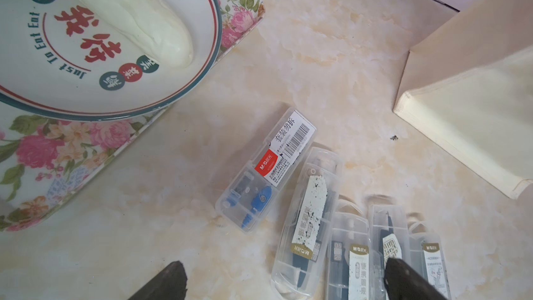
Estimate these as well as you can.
To approach the white vegetable at (121, 0) from its side facing toward the gripper, should you come in from the right or left, in the camera's view?
right
In a vertically flipped version of this photo, is the plate at (58, 64) on the left or right?
left
If this photo were cropped to just its left half, would most of the white vegetable at (121, 0) survive the crop?
yes
